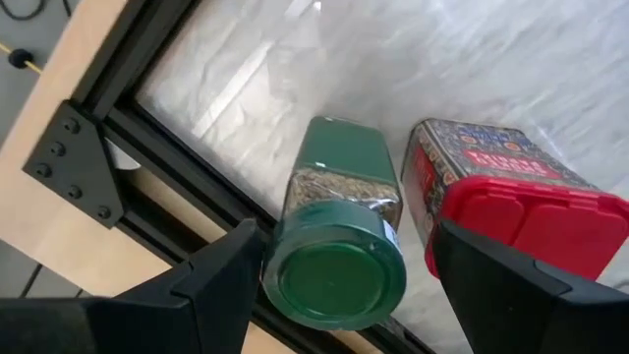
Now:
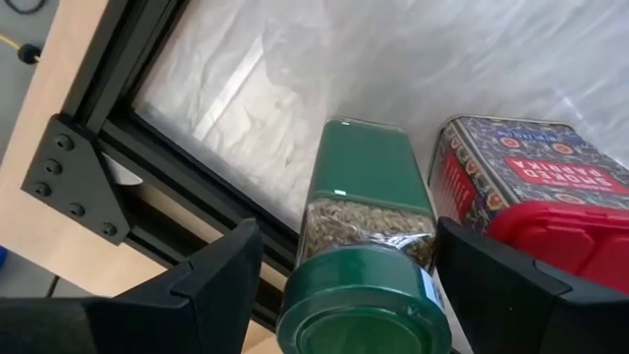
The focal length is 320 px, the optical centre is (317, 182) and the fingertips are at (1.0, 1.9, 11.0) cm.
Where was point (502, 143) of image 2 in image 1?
[462, 139]
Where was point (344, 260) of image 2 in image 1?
[323, 208]
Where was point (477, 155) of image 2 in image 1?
[438, 146]
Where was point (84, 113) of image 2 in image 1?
[91, 101]
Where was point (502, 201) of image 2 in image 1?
[454, 176]
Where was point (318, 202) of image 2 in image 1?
[302, 169]
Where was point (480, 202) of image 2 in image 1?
[438, 181]
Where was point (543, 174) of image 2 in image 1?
[492, 162]
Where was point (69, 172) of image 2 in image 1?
[71, 155]
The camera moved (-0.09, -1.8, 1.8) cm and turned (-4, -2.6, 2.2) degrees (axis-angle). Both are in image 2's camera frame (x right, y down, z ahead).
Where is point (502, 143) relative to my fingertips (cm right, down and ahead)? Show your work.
In image 1: (462, 139)
Lens distortion: small
Corrected for the turn = (462, 139) rotated by (4, 2.6, -2.2) degrees = (480, 109)
Parallax in y = 109 - 143 = -34 px
Pixels from centre = 109 - 182 = -73 px
Depth = (focal length · move down - pixels from centre · move ahead) / parallax = (320 · (-1.8) - (-73) · 1.8) / (-34) = (-576 - (-131.4)) / (-34) = -444.6 / (-34) = 13.1 cm
Right of the camera = (x - centre x) · depth / focal length = (502 - 317) · 13.1 / 320 = 7.6 cm
Down from the camera = (y - centre y) · depth / focal length = (143 - 182) · 13.1 / 320 = -1.6 cm
From the fingertips = (right, down, depth) - fingertips = (7.6, -1.6, 13.1) - (1.0, 1.9, 11.0) = (6.6, -3.5, 2.1) cm
Between the fingers? no
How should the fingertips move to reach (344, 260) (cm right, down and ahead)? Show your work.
In image 1: (323, 208)
Lens distortion: small
Corrected for the turn = (323, 208) rotated by (4, 2.6, -2.2) degrees = (338, 185)
Parallax in y = 185 - 260 = -75 px
Pixels from centre = 185 - 182 = 3 px
Depth = (focal length · move down - pixels from centre · move ahead) / parallax = (320 · (-1.8) - 3 · 1.8) / (-75) = (-576 - 5.4) / (-75) = -581.4 / (-75) = 7.8 cm
Right of the camera = (x - centre x) · depth / focal length = (344 - 317) · 7.8 / 320 = 0.7 cm
Down from the camera = (y - centre y) · depth / focal length = (260 - 182) · 7.8 / 320 = 1.9 cm
From the fingertips = (right, down, depth) - fingertips = (0.7, 1.9, 7.8) - (1.0, 1.9, 11.0) = (-0.3, 0.0, -3.2) cm
Between the fingers? maybe
